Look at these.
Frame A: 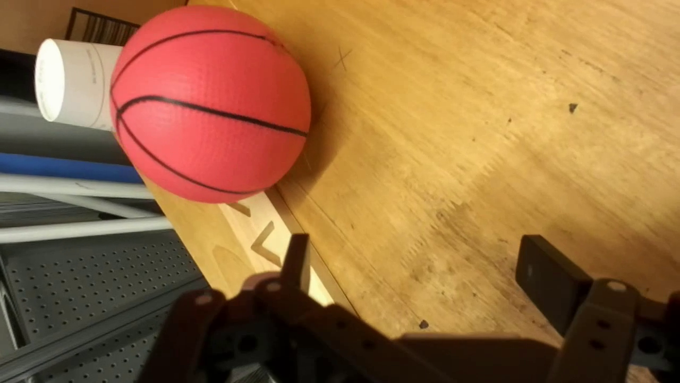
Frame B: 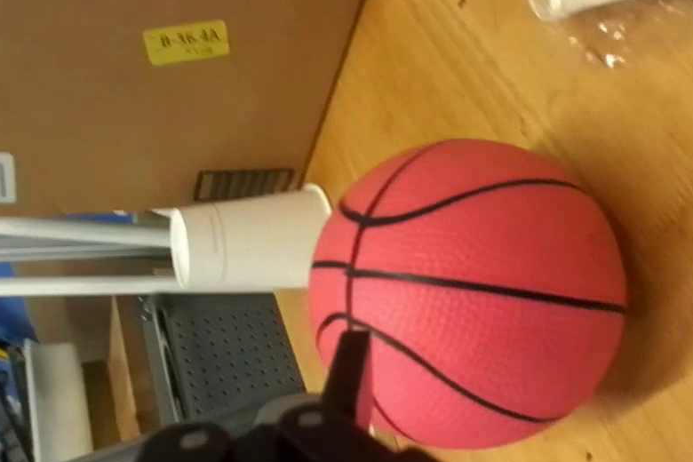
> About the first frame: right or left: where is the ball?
Left
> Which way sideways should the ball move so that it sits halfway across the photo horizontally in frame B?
Left
